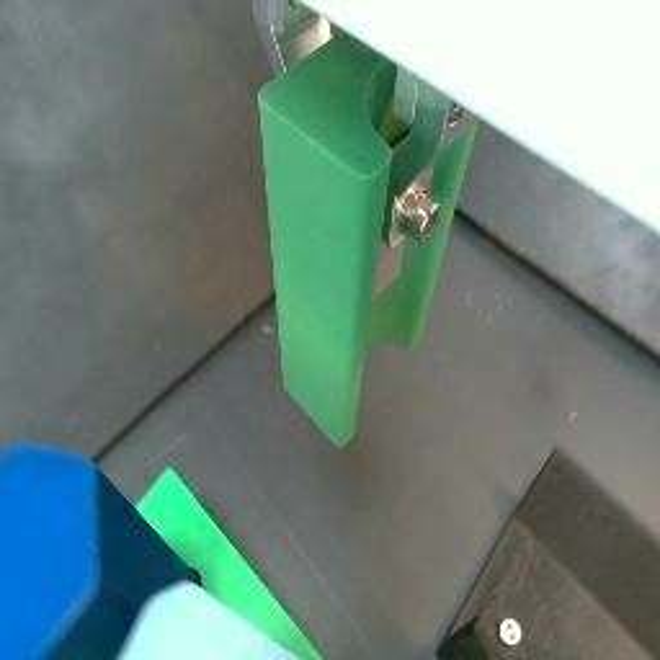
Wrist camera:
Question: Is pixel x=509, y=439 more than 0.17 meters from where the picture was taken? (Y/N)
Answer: Y.

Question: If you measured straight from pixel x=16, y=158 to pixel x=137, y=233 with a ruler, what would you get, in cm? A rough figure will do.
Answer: Somewhere around 7 centimeters.

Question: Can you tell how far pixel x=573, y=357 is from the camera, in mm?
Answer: It's about 298 millimeters away.

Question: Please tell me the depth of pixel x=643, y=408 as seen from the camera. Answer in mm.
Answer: 278 millimeters or so.

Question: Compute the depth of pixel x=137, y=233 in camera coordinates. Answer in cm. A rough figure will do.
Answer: 27 centimeters or so.

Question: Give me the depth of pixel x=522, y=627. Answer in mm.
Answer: 215 millimeters from the camera.

